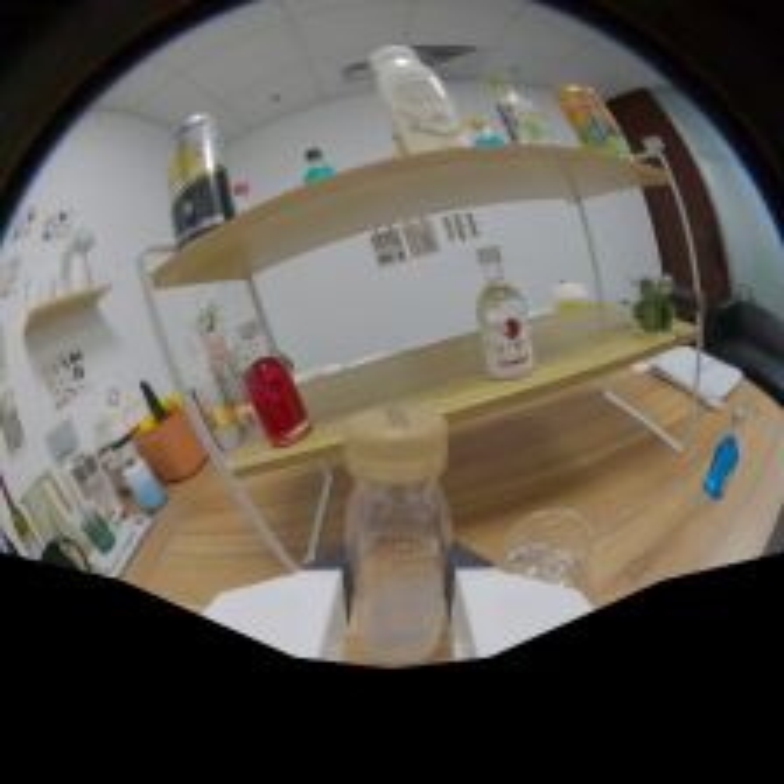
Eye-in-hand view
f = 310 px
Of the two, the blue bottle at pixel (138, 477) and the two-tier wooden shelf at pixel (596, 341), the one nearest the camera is the two-tier wooden shelf.
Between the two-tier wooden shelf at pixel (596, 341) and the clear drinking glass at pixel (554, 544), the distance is 7.2 inches.
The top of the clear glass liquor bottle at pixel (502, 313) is 9.8 inches above the table.
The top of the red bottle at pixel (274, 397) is 8.7 inches above the table.
